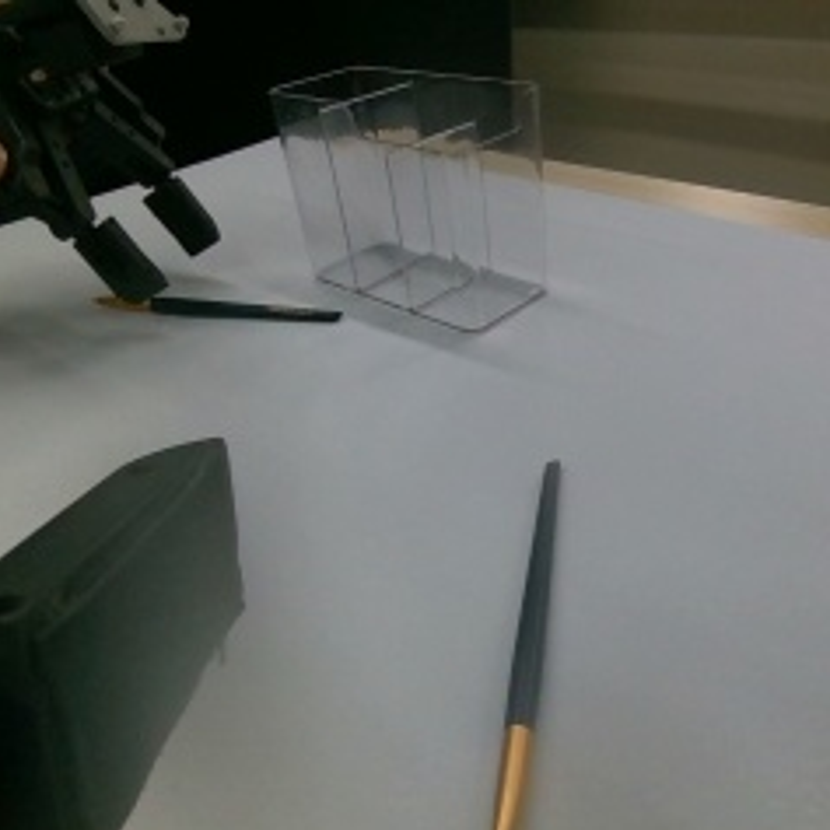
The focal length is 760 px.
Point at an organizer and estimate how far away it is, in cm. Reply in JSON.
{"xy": [415, 197], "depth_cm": 33.4}
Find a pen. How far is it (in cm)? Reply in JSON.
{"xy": [527, 663], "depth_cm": 20.2}
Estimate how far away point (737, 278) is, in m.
0.389
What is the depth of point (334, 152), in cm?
35.5
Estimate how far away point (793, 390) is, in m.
0.304
